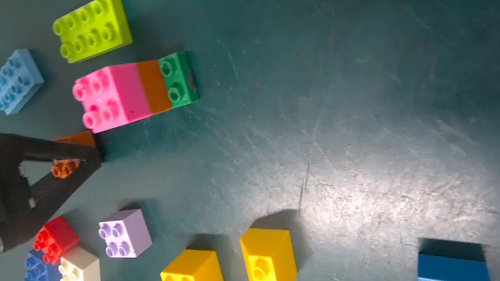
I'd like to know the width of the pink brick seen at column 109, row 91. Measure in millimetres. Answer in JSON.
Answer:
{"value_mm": 37}
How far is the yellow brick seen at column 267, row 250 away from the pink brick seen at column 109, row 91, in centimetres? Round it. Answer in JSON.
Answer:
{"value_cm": 13}
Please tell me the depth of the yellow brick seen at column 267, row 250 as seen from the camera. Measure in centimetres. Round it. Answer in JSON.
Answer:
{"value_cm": 19}
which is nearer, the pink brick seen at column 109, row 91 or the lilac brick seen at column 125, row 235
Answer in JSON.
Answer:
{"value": "pink brick"}
